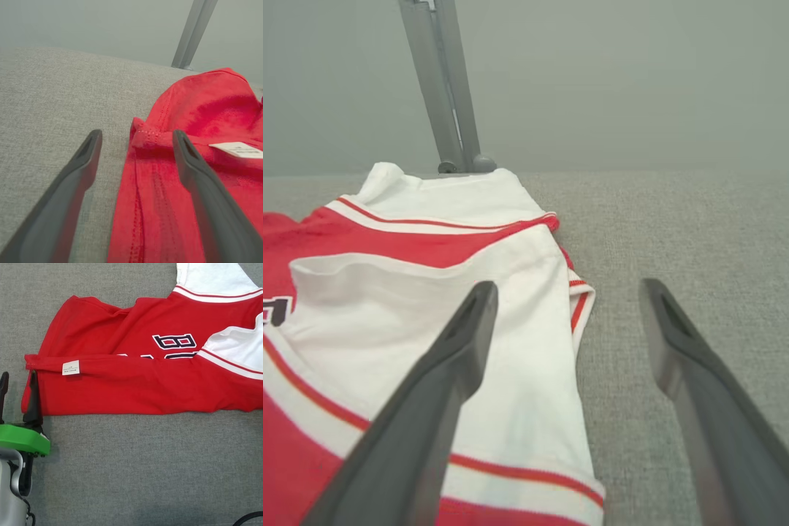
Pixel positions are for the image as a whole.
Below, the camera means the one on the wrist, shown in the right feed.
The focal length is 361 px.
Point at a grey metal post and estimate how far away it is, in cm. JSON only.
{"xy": [443, 81], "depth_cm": 51.1}
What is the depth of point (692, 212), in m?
0.25
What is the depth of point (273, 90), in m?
0.52
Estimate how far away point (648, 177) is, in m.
0.30
